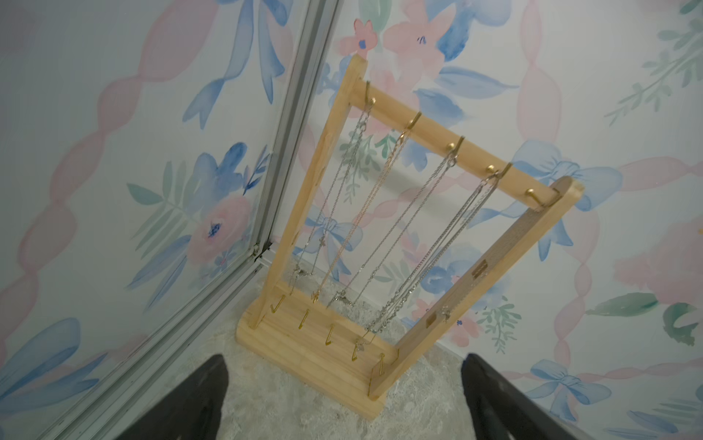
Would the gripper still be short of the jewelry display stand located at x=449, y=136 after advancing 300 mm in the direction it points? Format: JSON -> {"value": false}
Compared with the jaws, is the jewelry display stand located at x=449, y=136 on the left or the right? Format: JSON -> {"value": "right"}
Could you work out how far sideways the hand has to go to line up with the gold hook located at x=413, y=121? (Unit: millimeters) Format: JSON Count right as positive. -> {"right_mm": 62}
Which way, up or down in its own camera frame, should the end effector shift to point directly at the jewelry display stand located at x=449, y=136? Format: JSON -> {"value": "up"}
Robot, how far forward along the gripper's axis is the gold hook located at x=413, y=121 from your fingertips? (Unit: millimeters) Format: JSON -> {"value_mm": 179}
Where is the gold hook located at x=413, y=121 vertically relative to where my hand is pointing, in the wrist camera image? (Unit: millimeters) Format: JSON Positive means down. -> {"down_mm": -65}
